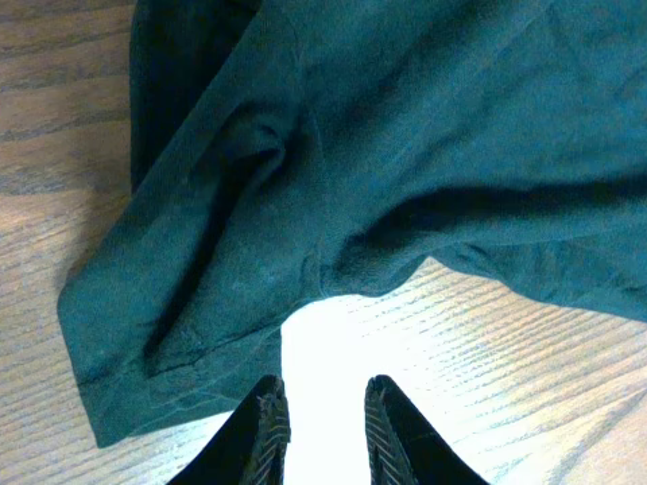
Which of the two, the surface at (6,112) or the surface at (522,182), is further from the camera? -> the surface at (522,182)
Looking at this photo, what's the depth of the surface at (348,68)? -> about 16.0 centimetres
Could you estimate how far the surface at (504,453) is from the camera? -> about 20.5 centimetres
